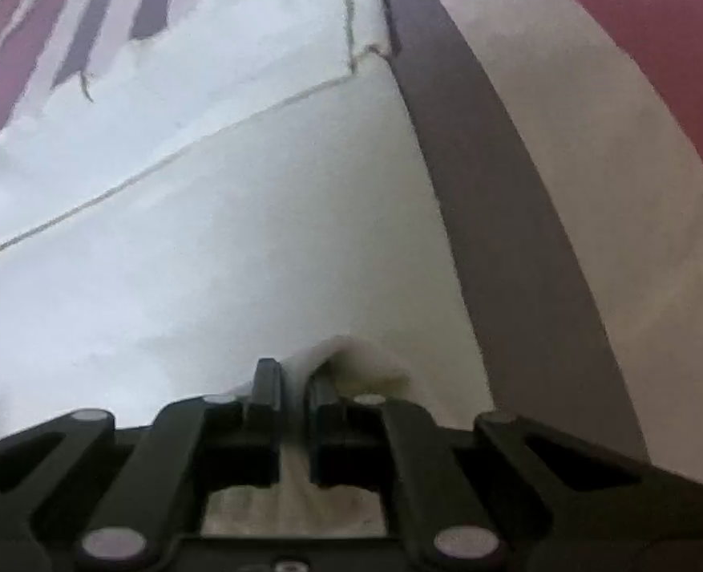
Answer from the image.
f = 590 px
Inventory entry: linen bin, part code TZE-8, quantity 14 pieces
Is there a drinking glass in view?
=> No, there is no drinking glass in view.
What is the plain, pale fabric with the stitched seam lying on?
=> It is lying on a larger fabric surface with stripes or bands of colour.
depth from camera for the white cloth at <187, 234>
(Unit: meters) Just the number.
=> 0.299
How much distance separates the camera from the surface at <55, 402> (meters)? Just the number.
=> 0.279
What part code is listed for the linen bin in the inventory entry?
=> TZE-8
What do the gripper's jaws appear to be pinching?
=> They appear to be pinching a fold of white cloth.
